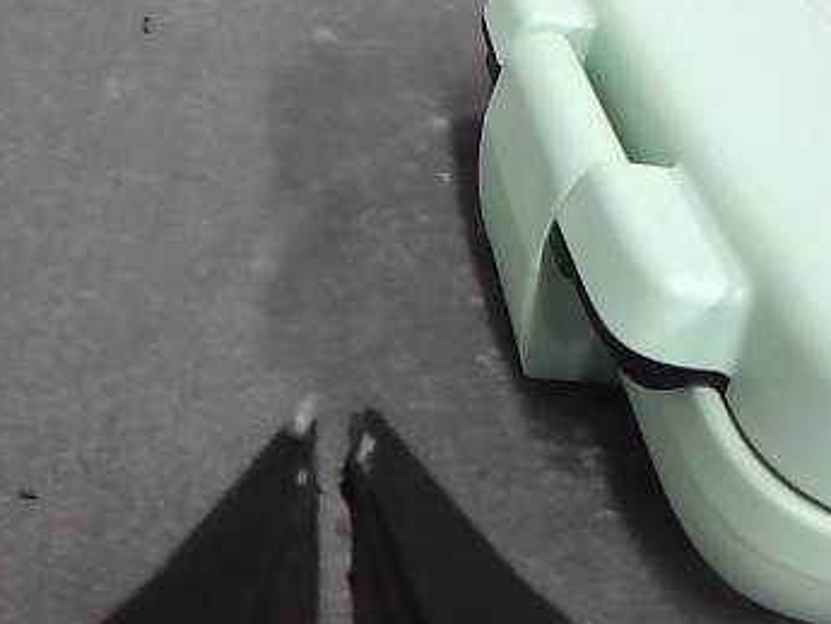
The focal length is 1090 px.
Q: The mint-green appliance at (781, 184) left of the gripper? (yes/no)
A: no
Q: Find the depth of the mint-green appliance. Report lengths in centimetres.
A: 24.6 cm
